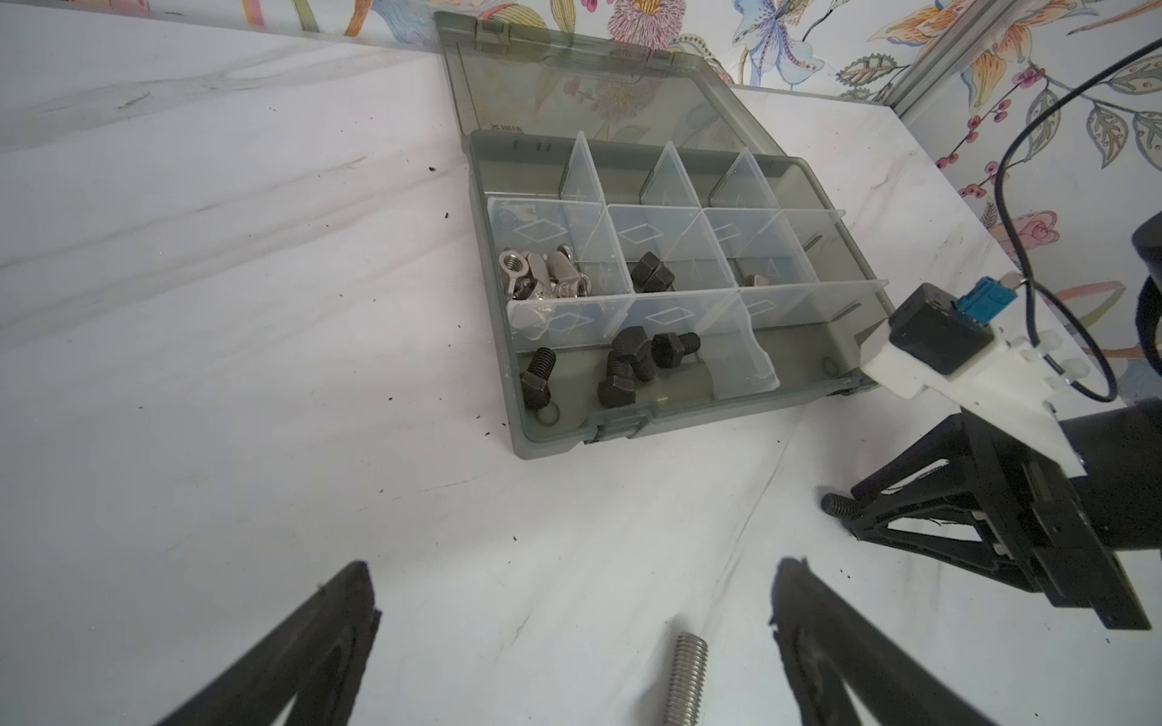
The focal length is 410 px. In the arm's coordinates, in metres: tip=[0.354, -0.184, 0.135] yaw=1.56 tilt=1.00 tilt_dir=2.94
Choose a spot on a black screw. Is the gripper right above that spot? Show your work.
Black screw: at (534, 379)
Spot straight below the gripper: (500, 591)
Error right in the image ~ 0.008 m
Error up in the image ~ 0.097 m
Image right, in the arm's axes = (cos(yaw), sin(yaw)) = (cos(1.56), sin(1.56)) = (0.011, 1.000)
Image up, in the arm's axes = (-sin(yaw), cos(yaw)) = (-1.000, 0.011)
Move = error right * image right + error up * image up = 0.008 * (0.011, 1.000) + 0.097 * (-1.000, 0.011) = (-0.097, 0.009) m
New position = tip + move = (0.354, -0.184) + (-0.097, 0.009) = (0.257, -0.175) m
Length of the move = sqrt((-0.097)**2 + 0.009**2) = 0.097 m
Lined up (within 0.02 m)? 0.097 >= 0.02, so no
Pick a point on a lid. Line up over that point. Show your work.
Lid: at (538, 81)
Spot straight below the gripper: (500, 591)
Error right in the image ~ 0.005 m
Error up in the image ~ 0.397 m
Image right, in the arm's axes = (cos(yaw), sin(yaw)) = (cos(1.56), sin(1.56)) = (0.011, 1.000)
Image up, in the arm's axes = (-sin(yaw), cos(yaw)) = (-1.000, 0.011)
Move = error right * image right + error up * image up = 0.005 * (0.011, 1.000) + 0.397 * (-1.000, 0.011) = (-0.397, 0.009) m
New position = tip + move = (0.354, -0.184) + (-0.397, 0.009) = (-0.043, -0.175) m
Length of the move = sqrt((-0.397)**2 + 0.009**2) = 0.397 m
Lined up before moving (within 0.02 m)? 0.397 >= 0.02, so no
